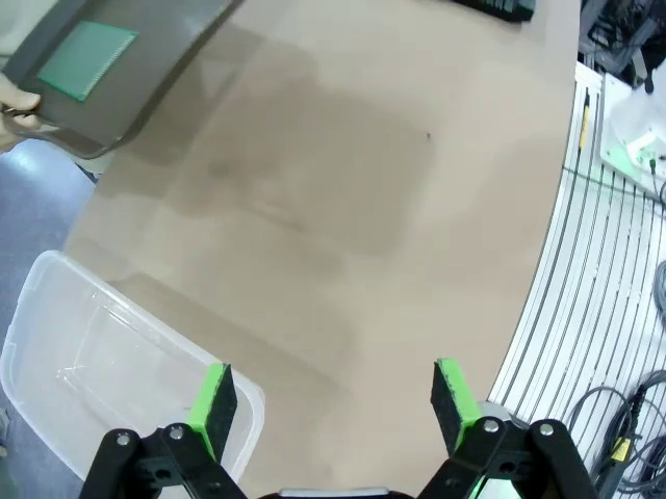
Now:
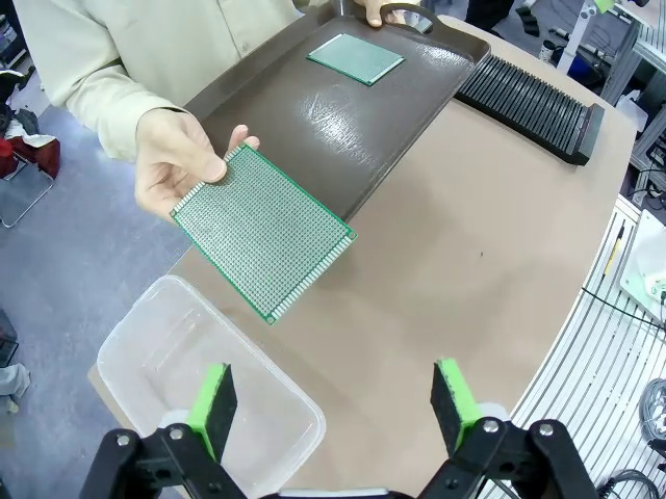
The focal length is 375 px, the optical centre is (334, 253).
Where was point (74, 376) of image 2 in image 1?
hidden
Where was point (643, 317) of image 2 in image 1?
[635, 191]
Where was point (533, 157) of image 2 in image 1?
[466, 22]
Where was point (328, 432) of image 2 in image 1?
[280, 407]
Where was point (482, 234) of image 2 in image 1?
[422, 113]
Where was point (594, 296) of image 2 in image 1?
[575, 174]
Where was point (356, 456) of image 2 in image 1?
[324, 431]
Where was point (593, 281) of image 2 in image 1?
[569, 157]
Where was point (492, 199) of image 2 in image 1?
[427, 72]
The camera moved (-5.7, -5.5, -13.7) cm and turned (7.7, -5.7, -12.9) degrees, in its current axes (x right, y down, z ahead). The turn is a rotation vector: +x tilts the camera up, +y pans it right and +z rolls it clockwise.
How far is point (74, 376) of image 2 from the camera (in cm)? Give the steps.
In image 1: hidden, so can't triangulate
Depth by eye ≈ 145.2 cm
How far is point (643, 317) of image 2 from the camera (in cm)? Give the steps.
In image 1: (635, 191)
Lens distortion: too large to triangulate
Depth by eye ≈ 64.1 cm
